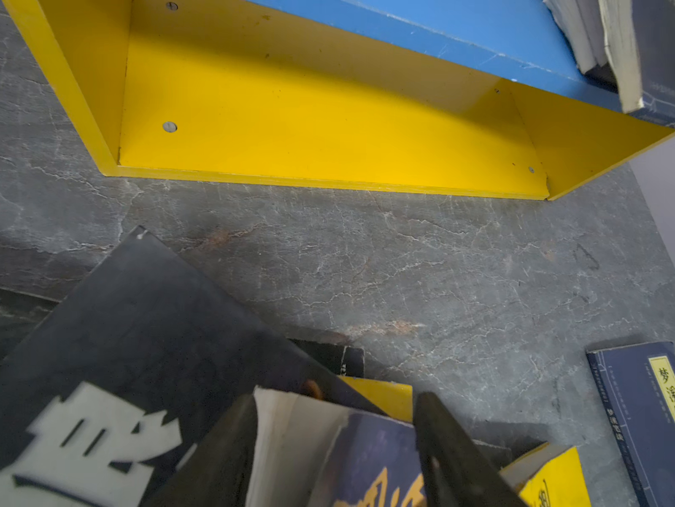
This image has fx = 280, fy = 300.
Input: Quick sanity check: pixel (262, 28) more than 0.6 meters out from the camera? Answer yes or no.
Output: no
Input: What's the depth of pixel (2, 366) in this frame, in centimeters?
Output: about 8.9 centimeters
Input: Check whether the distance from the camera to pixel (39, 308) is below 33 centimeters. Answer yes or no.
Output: yes
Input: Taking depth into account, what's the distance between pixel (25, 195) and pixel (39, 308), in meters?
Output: about 0.095 meters
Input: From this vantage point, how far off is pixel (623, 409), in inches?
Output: about 12.0 inches
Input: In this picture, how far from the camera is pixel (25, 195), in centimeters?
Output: about 17.8 centimeters
